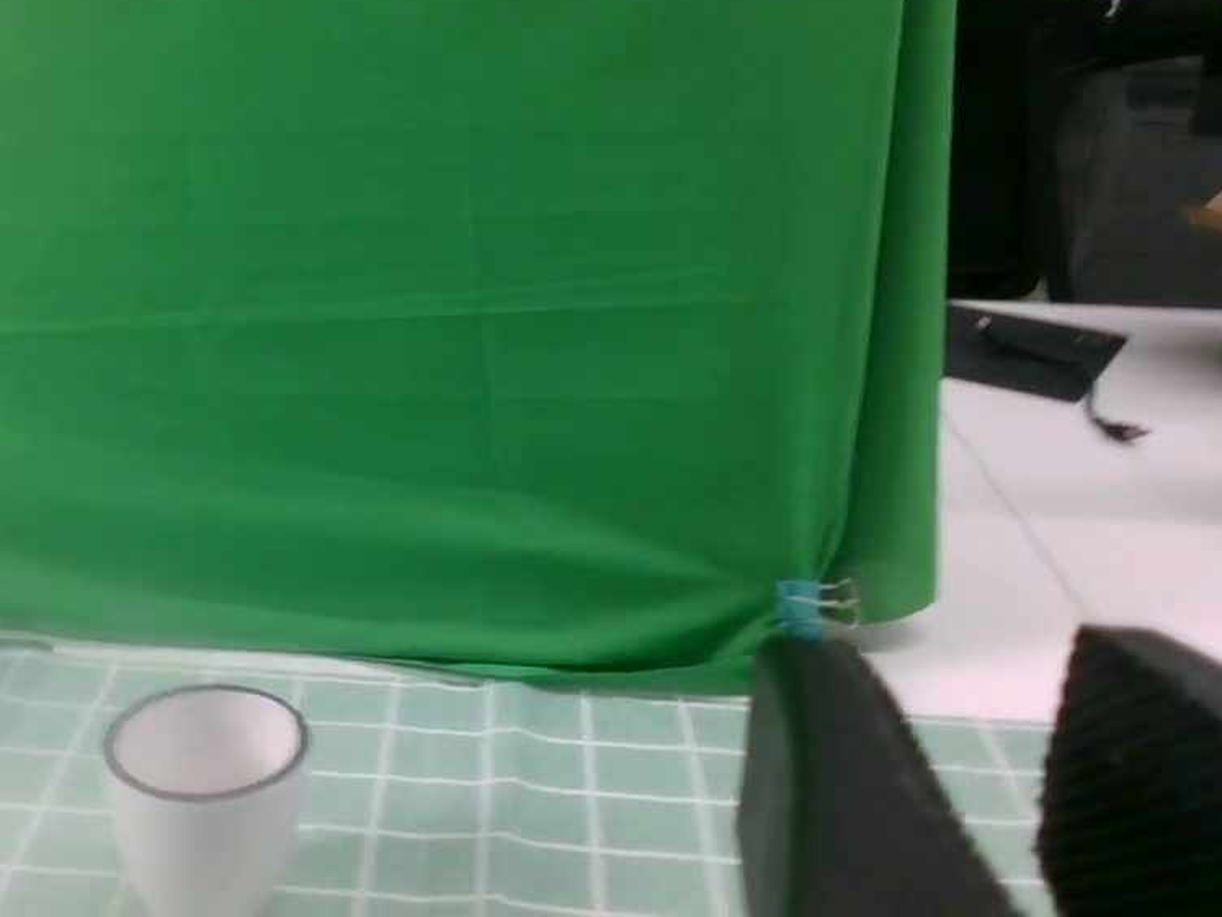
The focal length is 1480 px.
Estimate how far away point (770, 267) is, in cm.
69.8
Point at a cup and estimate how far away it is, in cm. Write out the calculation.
Position in the image: (205, 747)
Opposite edges: (110, 800), (301, 800)
Apparent span = 301 - 110 = 191 px
True span ≈ 6.9 cm
Distance = focal length * true span / apparent span = 1480 * 6.9 / 191 = 53.5 cm
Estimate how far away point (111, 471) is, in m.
0.761
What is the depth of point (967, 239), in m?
1.943
